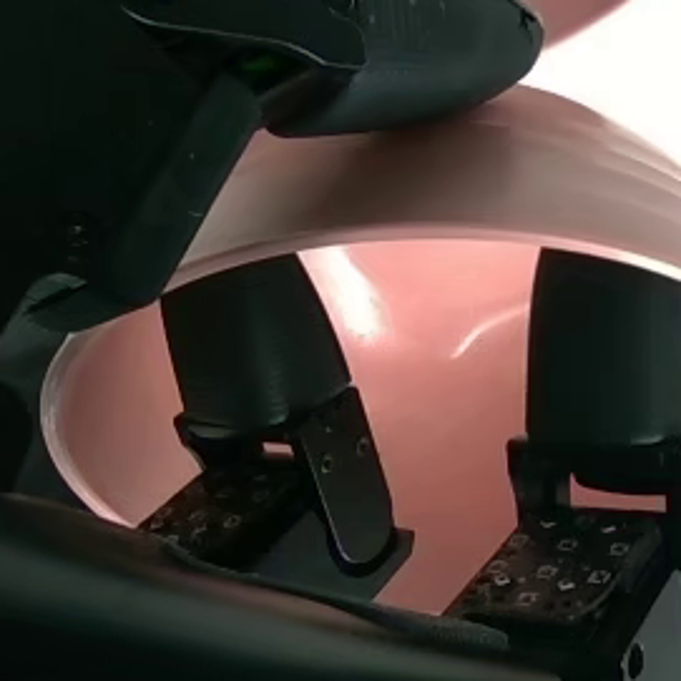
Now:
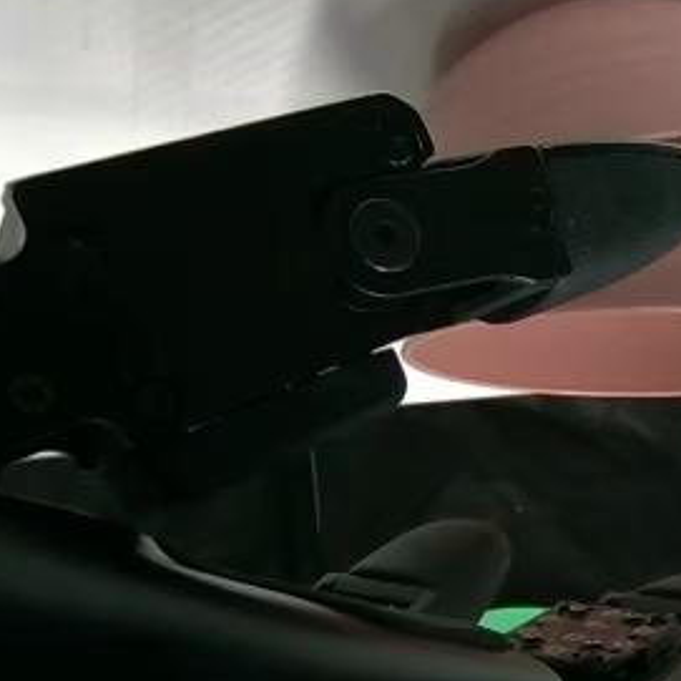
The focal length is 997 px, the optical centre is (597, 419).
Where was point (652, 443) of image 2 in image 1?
hidden
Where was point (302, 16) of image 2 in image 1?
out of view
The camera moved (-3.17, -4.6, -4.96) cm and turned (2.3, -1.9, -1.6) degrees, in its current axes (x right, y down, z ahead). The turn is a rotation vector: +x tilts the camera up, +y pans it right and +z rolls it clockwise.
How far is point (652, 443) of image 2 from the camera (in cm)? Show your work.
Same point in image 1: hidden, so can't triangulate
Depth ≈ 97.3 cm
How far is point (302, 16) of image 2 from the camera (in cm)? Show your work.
Same point in image 1: out of view, so can't triangulate
Depth ≈ 22.5 cm
